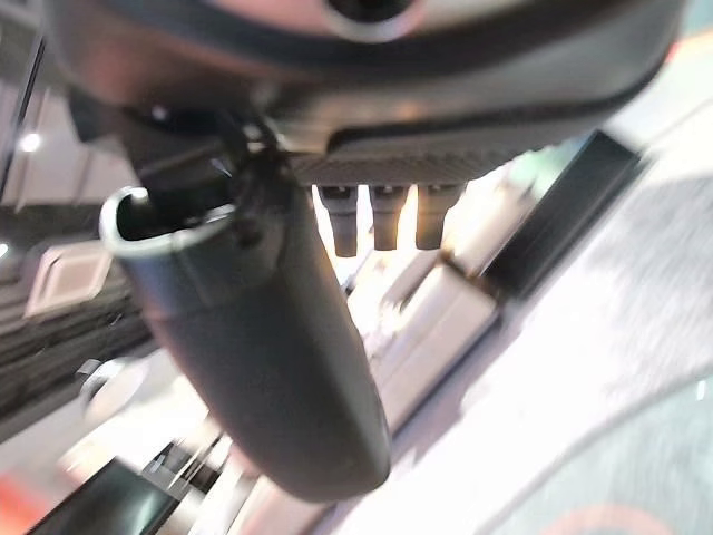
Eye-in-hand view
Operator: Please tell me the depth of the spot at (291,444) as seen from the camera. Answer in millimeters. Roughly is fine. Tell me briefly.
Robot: Around 77 mm.
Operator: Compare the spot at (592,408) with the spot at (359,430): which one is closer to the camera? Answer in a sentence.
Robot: I'd say the spot at (359,430).
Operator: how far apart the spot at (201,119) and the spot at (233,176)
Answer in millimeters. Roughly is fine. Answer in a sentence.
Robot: The distance is about 8 mm.
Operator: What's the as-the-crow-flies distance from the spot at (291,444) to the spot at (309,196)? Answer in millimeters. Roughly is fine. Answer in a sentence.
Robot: That's roughly 56 mm.
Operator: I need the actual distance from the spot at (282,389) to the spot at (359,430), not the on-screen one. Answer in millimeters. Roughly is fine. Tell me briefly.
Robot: Roughly 27 mm in a straight line.
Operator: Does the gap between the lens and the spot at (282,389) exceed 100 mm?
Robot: No
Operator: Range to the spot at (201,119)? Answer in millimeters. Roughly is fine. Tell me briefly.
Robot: Looks like 47 mm.
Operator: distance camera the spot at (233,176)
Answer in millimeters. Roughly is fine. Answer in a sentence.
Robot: It's 51 mm away.
